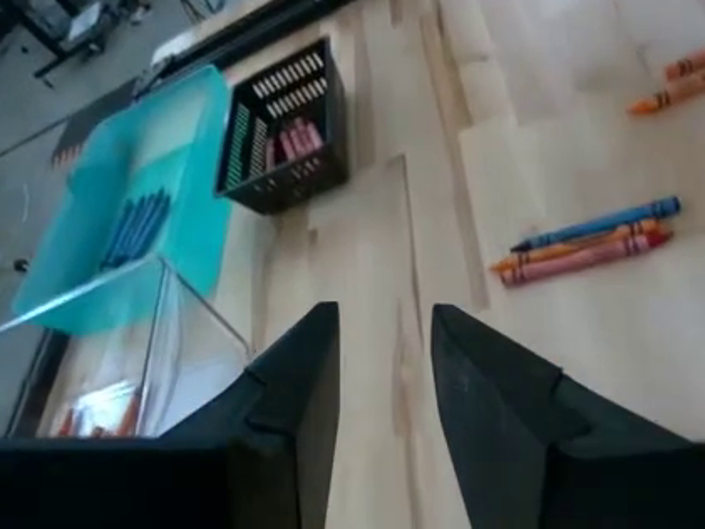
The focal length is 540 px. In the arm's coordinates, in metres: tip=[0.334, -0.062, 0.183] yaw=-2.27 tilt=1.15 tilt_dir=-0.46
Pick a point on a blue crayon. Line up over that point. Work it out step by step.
Blue crayon: at (658, 210)
Where the gripper would land: below the image
Gap right in the image ≈ 0.090 m
Gap up in the image ≈ 0.146 m
Image right, in the arm's axes = (cos(yaw), sin(yaw)) = (cos(-2.27), sin(-2.27)) = (-0.644, -0.765)
Image up, in the arm's axes = (-sin(yaw), cos(yaw)) = (0.765, -0.644)
Move = gap right × image right + gap up × image up = 0.090 × (-0.644, -0.765) + 0.146 × (0.765, -0.644) = (0.054, -0.163) m
Target = tip + move = (0.334, -0.062) + (0.054, -0.163) = (0.388, -0.225) m
Length of the move = √(0.054² + (-0.163)²) = 0.172 m
Lined up before moving (within 0.02 m)? 0.172 ≥ 0.02, so no
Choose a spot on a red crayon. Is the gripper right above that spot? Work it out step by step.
Red crayon: at (610, 251)
Where the gripper would land: below the image
Gap right in the image ≈ 0.059 m
Gap up in the image ≈ 0.130 m
Image right, in the arm's axes = (cos(yaw), sin(yaw)) = (cos(-2.27), sin(-2.27)) = (-0.644, -0.765)
Image up, in the arm's axes = (-sin(yaw), cos(yaw)) = (0.765, -0.644)
Move = gap right × image right + gap up × image up = 0.059 × (-0.644, -0.765) + 0.130 × (0.765, -0.644) = (0.061, -0.129) m
Target = tip + move = (0.334, -0.062) + (0.061, -0.129) = (0.395, -0.191) m
Length of the move = √(0.061² + (-0.129)²) = 0.143 m
Lined up (within 0.02 m)? 0.143 ≥ 0.02, so no
